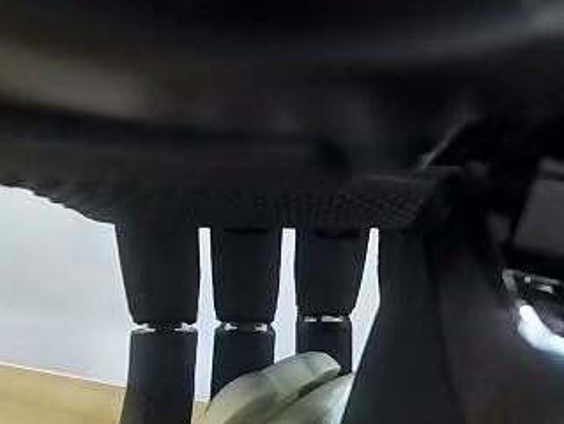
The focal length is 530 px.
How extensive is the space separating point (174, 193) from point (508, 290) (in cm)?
4.4

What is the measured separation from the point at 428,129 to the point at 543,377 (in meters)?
0.027

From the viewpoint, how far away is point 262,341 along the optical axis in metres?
0.160

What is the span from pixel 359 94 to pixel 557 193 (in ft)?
0.073

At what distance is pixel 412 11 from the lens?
0.160 feet

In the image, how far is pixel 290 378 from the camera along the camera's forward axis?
120mm

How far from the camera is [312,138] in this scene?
2.27 inches

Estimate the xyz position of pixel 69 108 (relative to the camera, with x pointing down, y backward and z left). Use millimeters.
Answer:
(-10, -59, 22)

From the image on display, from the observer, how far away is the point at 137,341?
5.54 inches

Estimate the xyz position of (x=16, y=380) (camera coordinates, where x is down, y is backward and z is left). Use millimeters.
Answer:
(65, -206, 101)

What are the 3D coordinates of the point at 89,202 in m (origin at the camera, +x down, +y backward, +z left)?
(-0.001, -0.077, 0.026)

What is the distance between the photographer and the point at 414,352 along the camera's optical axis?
60 millimetres

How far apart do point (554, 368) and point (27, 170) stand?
0.059 meters

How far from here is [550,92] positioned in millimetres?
51

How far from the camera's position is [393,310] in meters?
0.065

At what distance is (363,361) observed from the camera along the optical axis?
72mm

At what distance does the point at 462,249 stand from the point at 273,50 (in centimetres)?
2.8

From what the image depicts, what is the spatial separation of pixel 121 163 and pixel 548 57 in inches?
1.77
